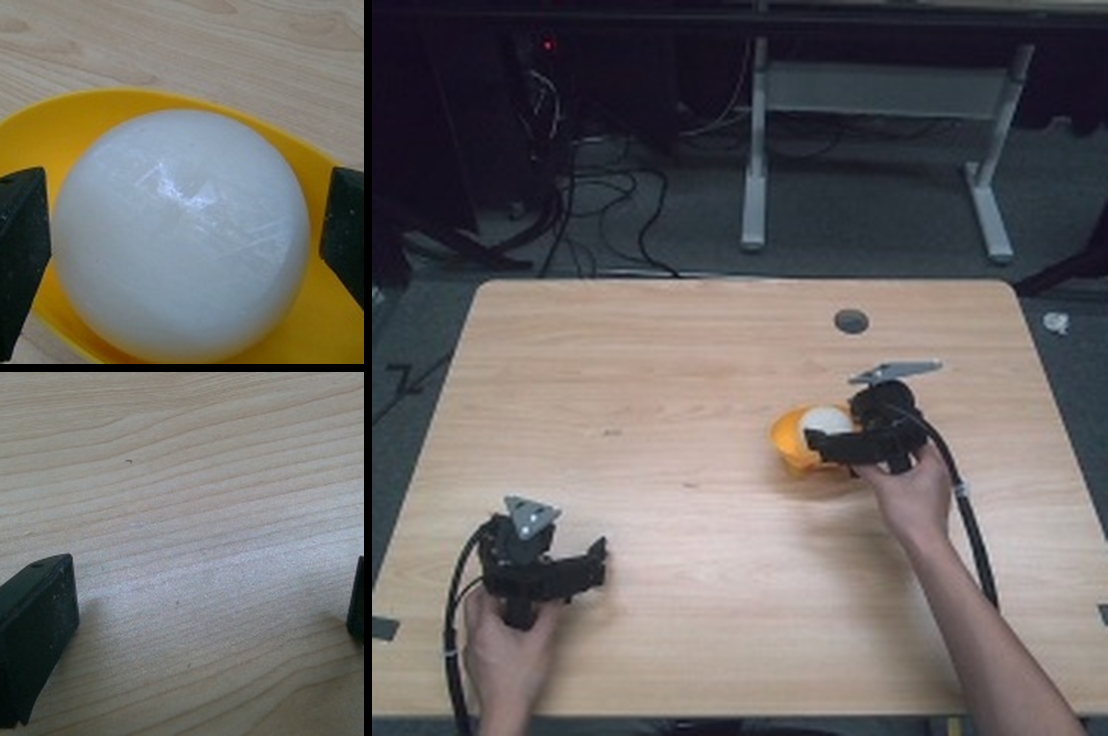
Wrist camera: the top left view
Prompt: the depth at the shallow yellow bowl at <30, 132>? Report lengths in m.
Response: Its depth is about 0.133 m.

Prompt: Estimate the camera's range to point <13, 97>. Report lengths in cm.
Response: 20.6 cm or so.

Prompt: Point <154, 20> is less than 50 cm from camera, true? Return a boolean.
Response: true

